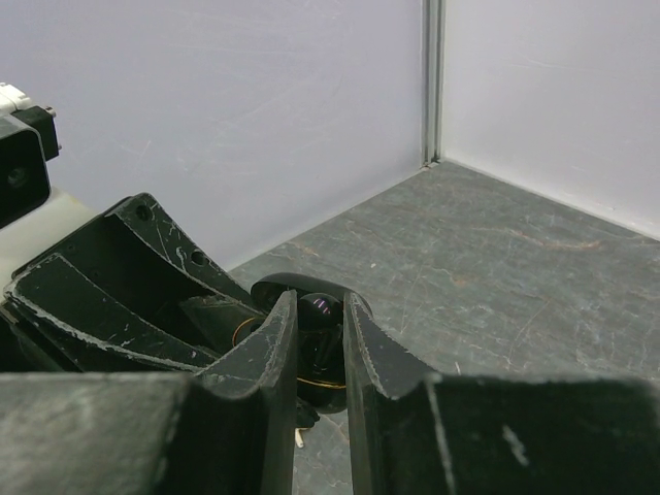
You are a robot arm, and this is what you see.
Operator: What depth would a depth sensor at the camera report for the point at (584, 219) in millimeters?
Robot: 629
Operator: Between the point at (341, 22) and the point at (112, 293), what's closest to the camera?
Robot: point at (112, 293)
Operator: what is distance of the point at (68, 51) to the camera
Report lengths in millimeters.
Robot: 468
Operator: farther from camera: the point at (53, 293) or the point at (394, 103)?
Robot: point at (394, 103)
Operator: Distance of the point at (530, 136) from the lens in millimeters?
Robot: 698
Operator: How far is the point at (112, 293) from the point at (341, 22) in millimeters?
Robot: 618
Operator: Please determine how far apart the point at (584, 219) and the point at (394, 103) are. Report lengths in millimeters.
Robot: 395
